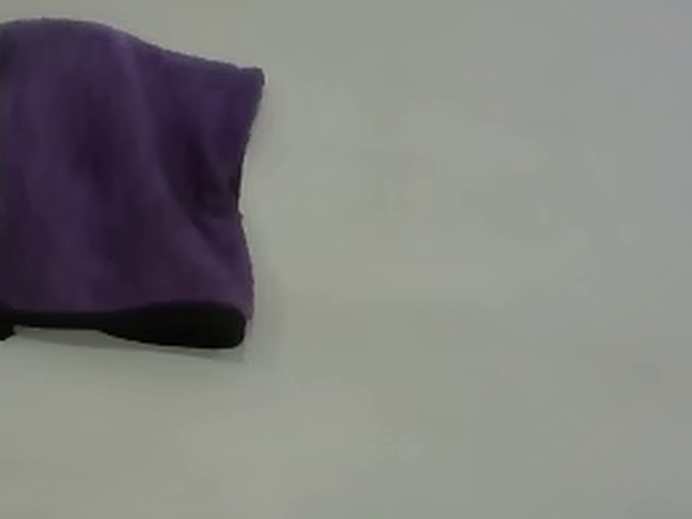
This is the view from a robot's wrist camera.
The point at (515,399) is at a depth of 0.55 meters.
From the lens, the point at (496,334) is about 0.56 meters away.
From the viewpoint of this photo, the point at (192,483) is 0.51 meters away.
Measured from the camera, the point at (276,258) is 0.57 meters away.
The z-distance from the camera to the point at (436,163) is 0.60 meters.
